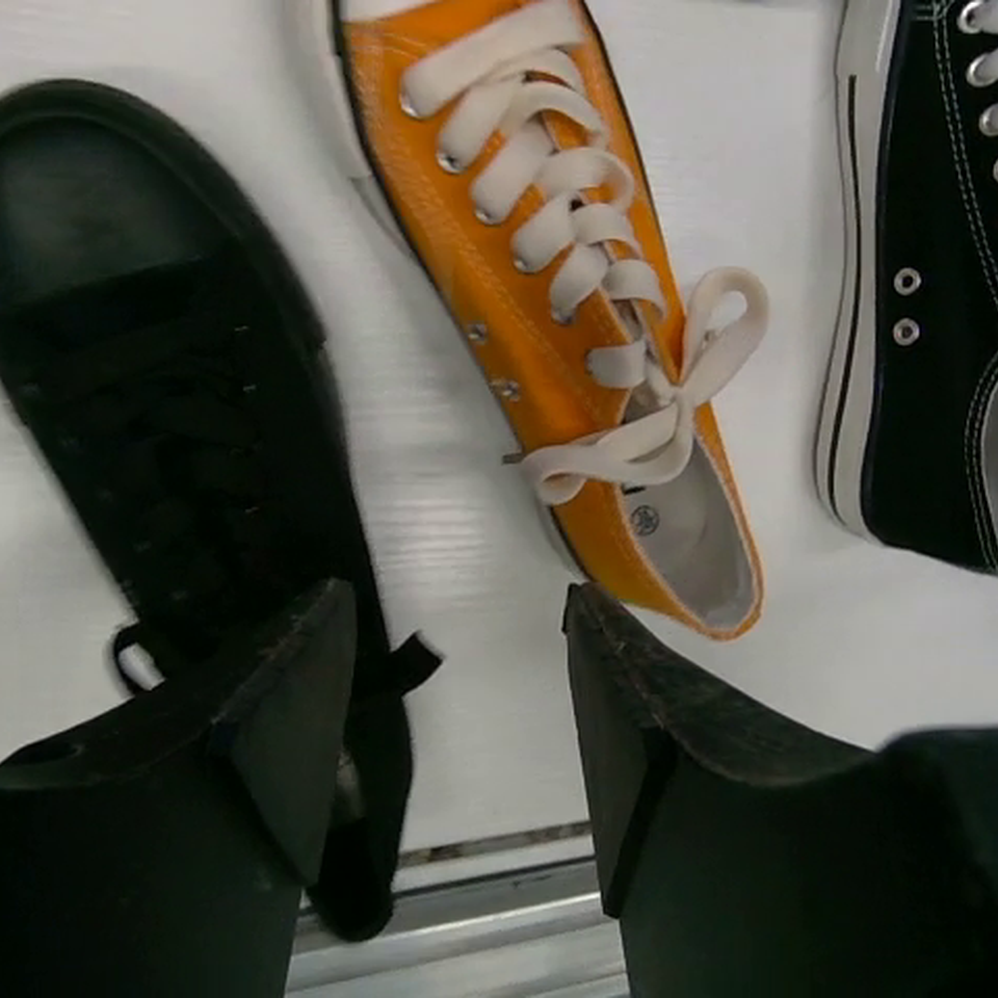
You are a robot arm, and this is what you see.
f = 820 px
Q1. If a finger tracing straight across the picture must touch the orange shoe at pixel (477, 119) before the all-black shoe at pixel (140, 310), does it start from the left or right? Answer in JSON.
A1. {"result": "right"}

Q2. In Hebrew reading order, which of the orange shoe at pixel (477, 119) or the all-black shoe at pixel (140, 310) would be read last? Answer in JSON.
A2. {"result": "the all-black shoe"}

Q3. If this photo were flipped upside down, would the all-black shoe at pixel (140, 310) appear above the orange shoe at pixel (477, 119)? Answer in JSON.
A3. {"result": "yes"}

